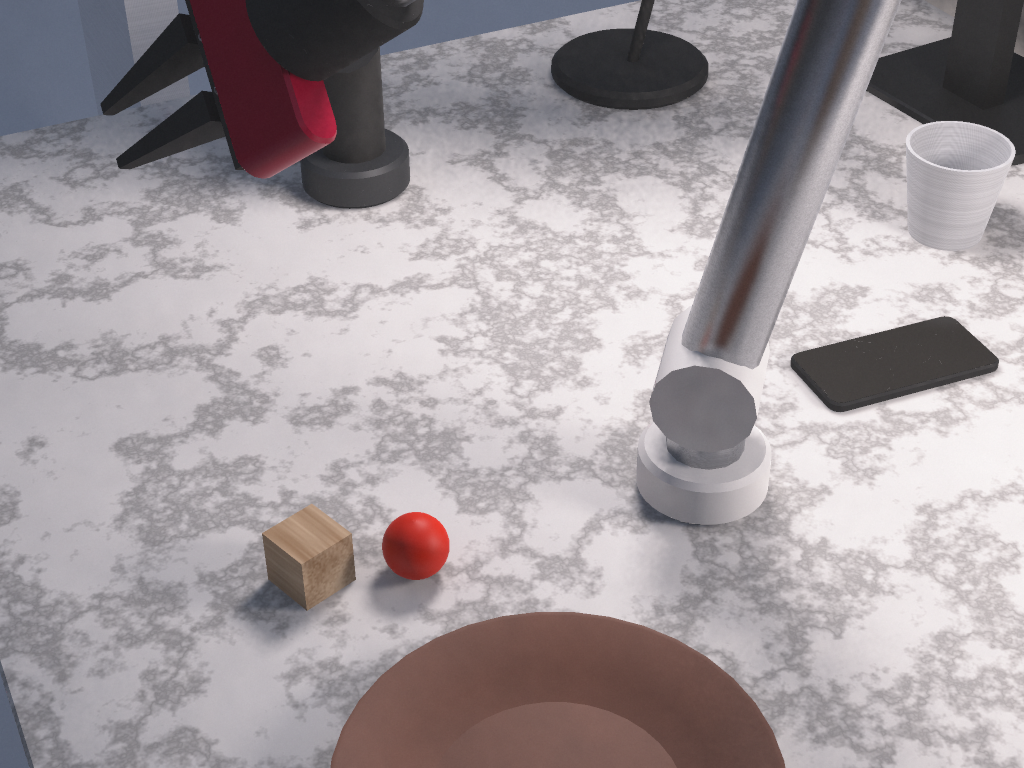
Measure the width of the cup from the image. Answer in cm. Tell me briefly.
About 7.2 cm across.
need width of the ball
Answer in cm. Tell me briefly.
Just about 4.1 cm.
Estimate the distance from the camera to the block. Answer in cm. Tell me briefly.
Roughly 94.7 cm from the viewpoint.
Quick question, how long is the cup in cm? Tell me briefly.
Maybe 10.7 cm.
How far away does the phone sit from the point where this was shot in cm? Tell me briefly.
115.1 cm, roughly.
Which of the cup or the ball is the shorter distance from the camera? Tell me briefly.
The ball, by the look of it.
